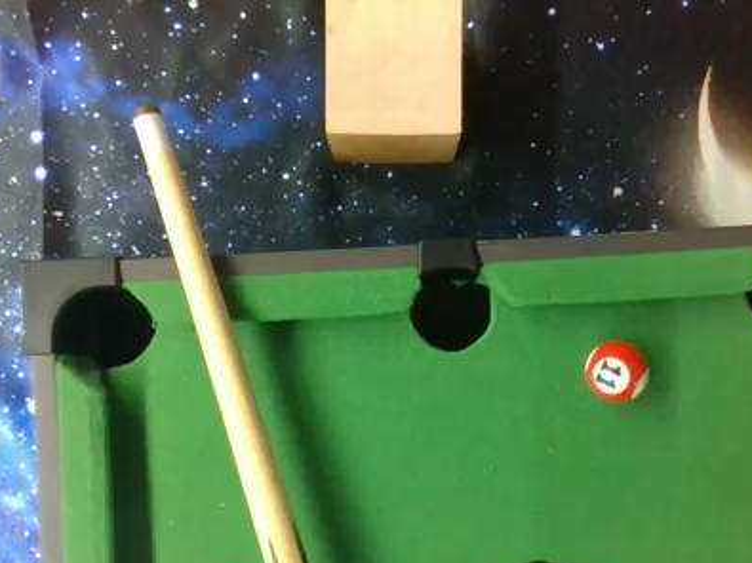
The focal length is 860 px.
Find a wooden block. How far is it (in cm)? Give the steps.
Position in the image: (393, 37)
Endpoints: (326, 81), (461, 81)
Size in the image = 461 - 326 = 135 px
Actual size ≈ 5.6 cm
Depth = focal length · actual size / size in the image = 860 · 5.6 / 135 = 35.7 cm
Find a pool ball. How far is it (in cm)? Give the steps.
Position in the image: (617, 364)
Endpoints: (585, 370), (648, 370)
Size in the image = 648 - 585 = 63 px
Actual size ≈ 2.4 cm
Depth = focal length · actual size / size in the image = 860 · 2.4 / 63 = 32.8 cm
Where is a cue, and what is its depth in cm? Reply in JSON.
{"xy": [265, 491], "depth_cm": 33.3}
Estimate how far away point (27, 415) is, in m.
0.411
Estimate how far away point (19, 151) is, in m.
0.411
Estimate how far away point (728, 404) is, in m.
0.366
